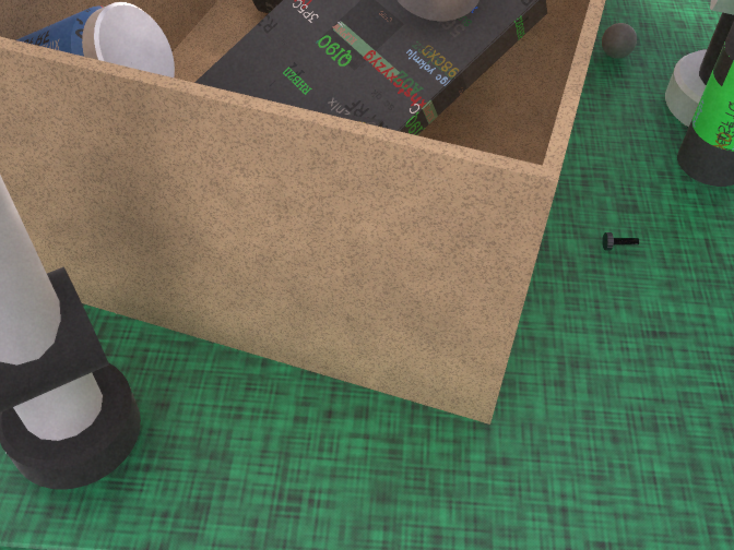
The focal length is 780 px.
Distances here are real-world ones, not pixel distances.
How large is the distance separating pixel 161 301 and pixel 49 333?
142 mm

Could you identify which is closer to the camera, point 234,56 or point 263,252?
point 263,252

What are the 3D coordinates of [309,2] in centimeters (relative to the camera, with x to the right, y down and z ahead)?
(-4.8, -22.8, 65.2)

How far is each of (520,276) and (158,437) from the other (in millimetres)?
260

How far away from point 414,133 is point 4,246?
0.353 m

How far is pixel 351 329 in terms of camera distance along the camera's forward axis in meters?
0.485

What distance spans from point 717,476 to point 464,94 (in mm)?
411

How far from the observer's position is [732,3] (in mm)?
627

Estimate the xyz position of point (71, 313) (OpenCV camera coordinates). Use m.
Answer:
(-0.153, 0.020, 0.407)

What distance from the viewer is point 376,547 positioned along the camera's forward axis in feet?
1.512

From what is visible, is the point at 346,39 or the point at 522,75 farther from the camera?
the point at 522,75

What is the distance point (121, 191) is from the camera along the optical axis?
458 millimetres

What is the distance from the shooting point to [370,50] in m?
0.620

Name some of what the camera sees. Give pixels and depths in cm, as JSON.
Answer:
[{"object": "bolt", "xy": [614, 241], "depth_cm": 61.0}, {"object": "ball", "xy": [619, 40], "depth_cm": 76.1}]

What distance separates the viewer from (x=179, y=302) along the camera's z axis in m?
0.529

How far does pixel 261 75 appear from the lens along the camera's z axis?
0.643 meters

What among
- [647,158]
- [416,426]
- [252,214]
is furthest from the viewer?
[647,158]

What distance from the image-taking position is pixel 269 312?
0.502 m
